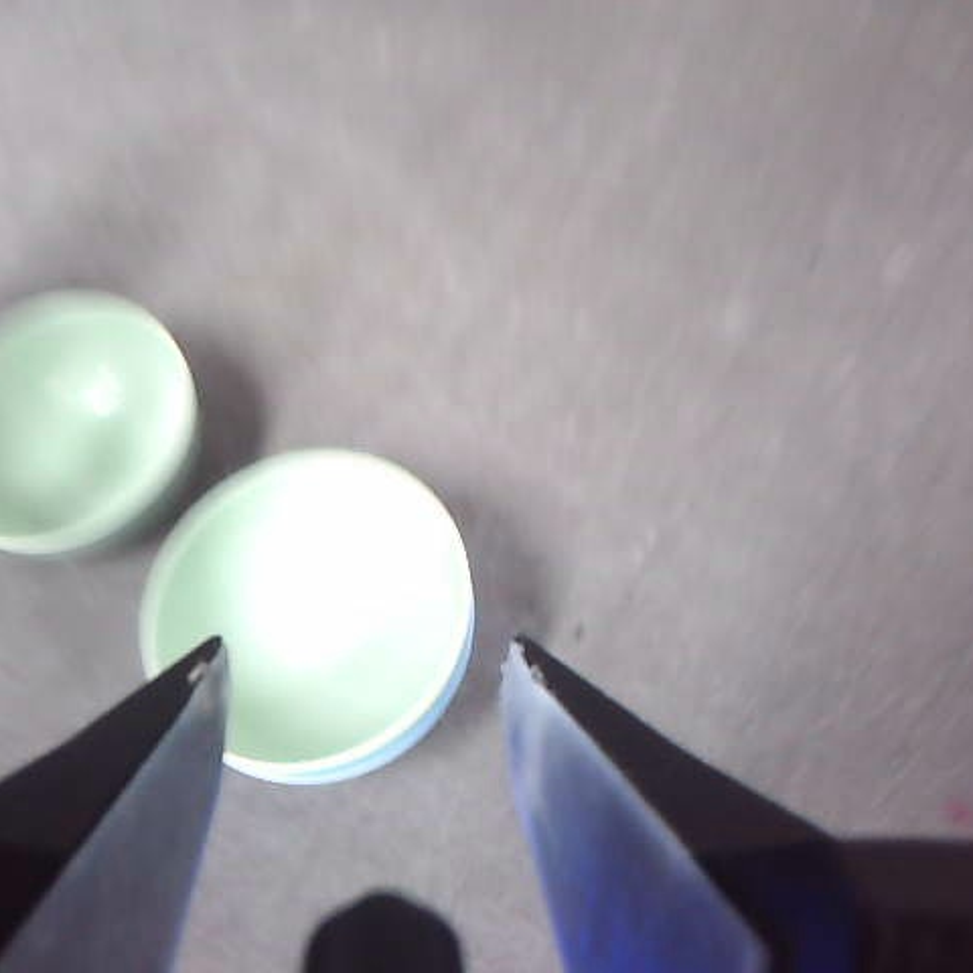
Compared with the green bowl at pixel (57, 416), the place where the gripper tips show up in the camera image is lower.
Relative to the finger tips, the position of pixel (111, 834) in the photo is lower.
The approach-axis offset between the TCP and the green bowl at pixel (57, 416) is 35.4 cm.
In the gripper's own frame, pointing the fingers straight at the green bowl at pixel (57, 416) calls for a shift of 16.5 cm to the left and 7.1 cm down.
